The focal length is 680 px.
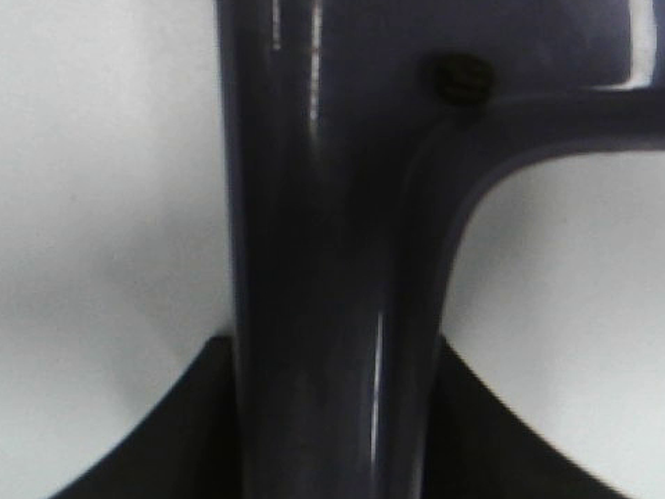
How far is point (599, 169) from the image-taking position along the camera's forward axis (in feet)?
0.388

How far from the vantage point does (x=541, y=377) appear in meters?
0.136

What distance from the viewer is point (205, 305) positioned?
0.398 ft

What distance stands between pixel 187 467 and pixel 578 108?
0.095 m

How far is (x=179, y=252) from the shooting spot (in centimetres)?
11.6

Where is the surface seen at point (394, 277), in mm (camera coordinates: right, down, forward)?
(12, 6, 139)

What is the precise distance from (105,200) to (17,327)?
30mm

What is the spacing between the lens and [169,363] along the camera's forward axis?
0.414 ft

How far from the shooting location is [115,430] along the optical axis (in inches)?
5.19

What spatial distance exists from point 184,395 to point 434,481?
38 mm

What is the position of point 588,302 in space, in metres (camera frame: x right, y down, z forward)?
(0.047, 0.010, 0.129)

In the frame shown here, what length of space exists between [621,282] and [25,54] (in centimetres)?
10.8

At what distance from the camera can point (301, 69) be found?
11.9 centimetres

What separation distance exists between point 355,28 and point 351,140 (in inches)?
0.80

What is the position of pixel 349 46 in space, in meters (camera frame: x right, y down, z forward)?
(0.003, -0.036, 0.118)

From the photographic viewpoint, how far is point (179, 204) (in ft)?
0.368

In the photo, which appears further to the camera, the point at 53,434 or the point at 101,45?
the point at 53,434

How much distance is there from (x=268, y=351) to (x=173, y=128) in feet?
0.169

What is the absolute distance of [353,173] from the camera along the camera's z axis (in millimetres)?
129
